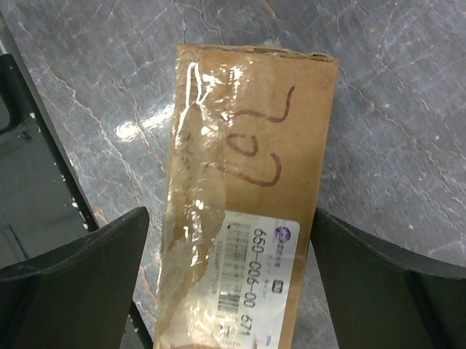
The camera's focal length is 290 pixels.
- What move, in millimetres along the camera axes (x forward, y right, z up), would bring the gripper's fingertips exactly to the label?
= (-11, 12, -20)
